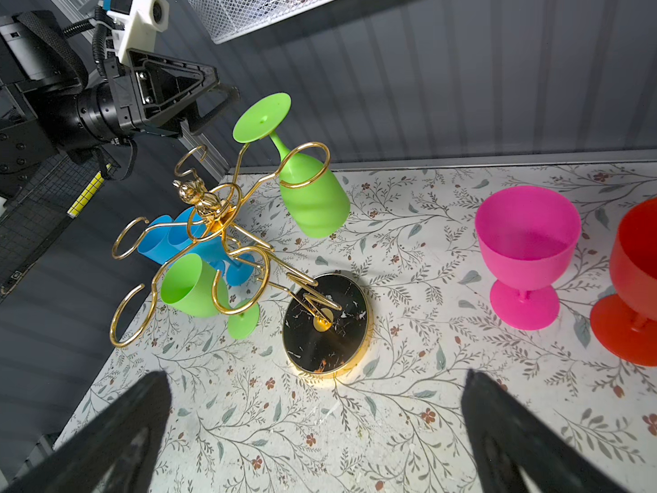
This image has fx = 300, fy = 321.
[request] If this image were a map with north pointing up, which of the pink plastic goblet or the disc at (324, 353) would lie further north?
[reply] the pink plastic goblet
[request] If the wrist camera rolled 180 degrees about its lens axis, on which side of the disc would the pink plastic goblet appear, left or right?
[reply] left
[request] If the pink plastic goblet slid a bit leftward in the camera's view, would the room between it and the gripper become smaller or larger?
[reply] smaller
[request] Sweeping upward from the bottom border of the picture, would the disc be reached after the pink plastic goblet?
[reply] no
